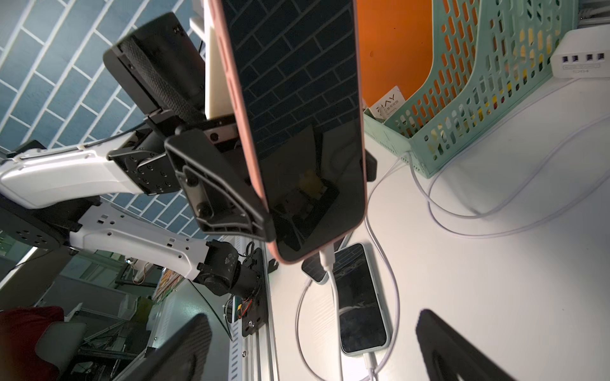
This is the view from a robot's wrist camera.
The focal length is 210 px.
1. How far do I need to slide sideways to line up with the phone @ x=287, y=44?
left 0.9 centimetres
2. As viewed from the wrist camera, by how much is the phone @ x=287, y=44 above or below the gripper's line?
up 10.0 centimetres
3. How much more forward travel do the fingers need to be level with the phone @ x=287, y=44?
about 3.5 centimetres
